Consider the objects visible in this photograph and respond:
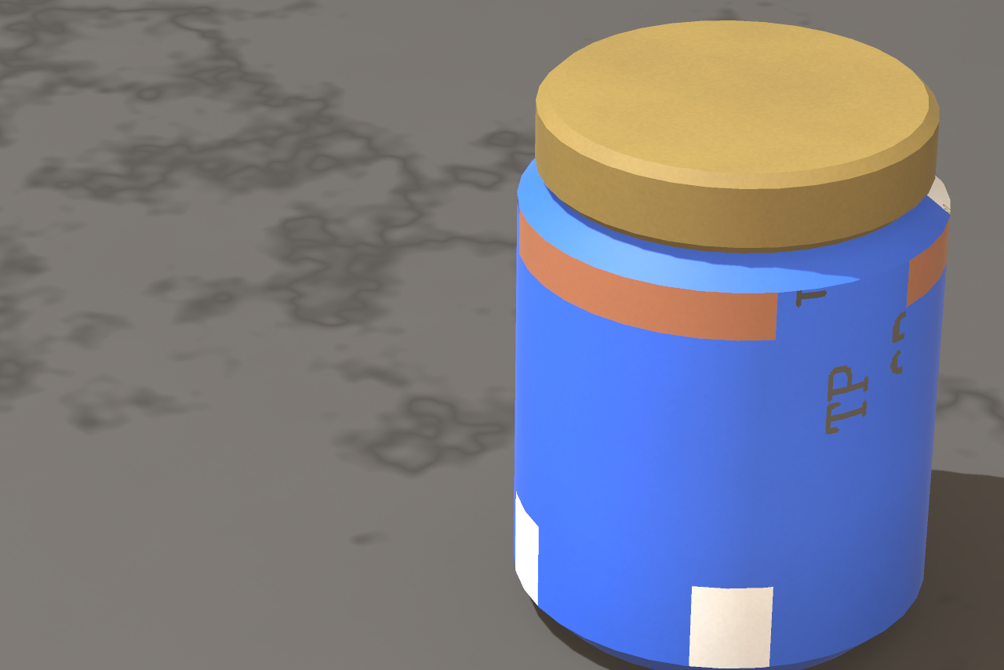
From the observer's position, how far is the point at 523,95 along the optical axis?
34.16 inches

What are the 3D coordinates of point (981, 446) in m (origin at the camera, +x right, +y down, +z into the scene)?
(0.098, 0.023, 0.711)

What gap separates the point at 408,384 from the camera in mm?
733

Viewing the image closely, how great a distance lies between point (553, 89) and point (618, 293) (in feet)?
0.138

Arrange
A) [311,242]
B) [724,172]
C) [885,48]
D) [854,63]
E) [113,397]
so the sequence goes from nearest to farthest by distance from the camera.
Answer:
[724,172]
[854,63]
[113,397]
[311,242]
[885,48]

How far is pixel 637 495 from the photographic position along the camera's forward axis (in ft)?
2.015

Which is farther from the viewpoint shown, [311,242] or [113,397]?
[311,242]

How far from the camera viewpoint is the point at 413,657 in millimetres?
640

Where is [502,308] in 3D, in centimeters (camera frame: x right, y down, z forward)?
(0.0, -0.6, 76.4)

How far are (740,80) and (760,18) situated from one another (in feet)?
0.969

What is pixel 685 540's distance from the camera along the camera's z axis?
615mm

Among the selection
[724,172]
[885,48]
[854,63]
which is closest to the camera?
[724,172]

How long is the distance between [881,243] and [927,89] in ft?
0.116

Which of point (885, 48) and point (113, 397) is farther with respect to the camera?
point (885, 48)

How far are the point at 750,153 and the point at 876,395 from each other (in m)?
0.050

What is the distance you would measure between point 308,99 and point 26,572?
0.751 ft

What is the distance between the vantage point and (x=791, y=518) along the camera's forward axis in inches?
24.13

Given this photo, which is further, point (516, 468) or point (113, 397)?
point (113, 397)

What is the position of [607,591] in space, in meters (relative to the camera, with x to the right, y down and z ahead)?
(0.019, 0.046, 0.627)

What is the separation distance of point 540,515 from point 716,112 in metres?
0.082

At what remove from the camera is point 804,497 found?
61.2 centimetres

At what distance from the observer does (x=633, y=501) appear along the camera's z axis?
615 mm

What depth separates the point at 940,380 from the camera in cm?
73.6
